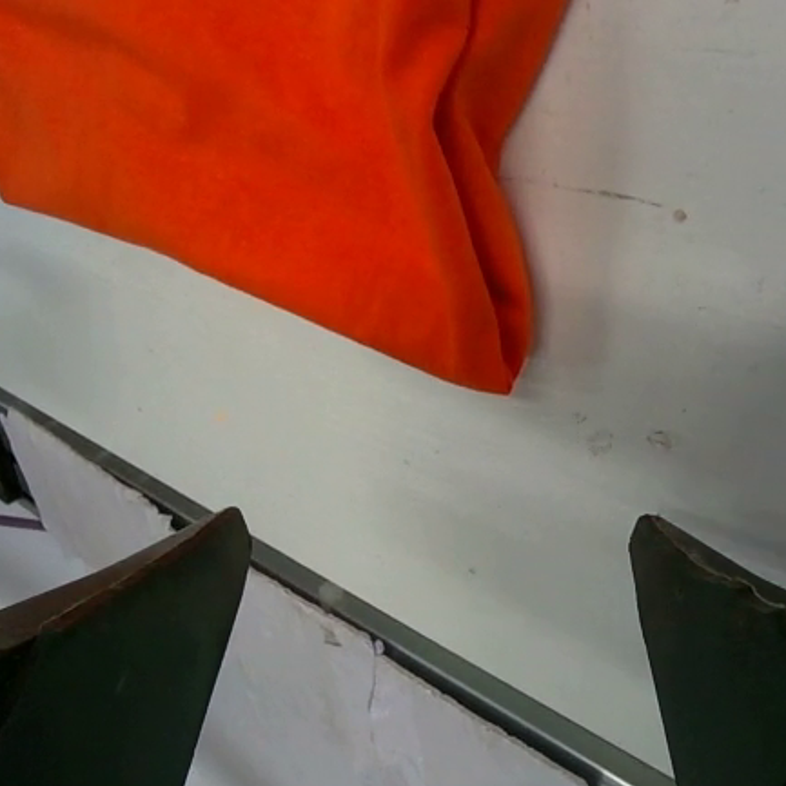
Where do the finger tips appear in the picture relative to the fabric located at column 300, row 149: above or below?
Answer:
below
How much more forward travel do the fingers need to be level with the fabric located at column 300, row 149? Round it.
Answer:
7 cm
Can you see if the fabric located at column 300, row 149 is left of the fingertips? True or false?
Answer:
true
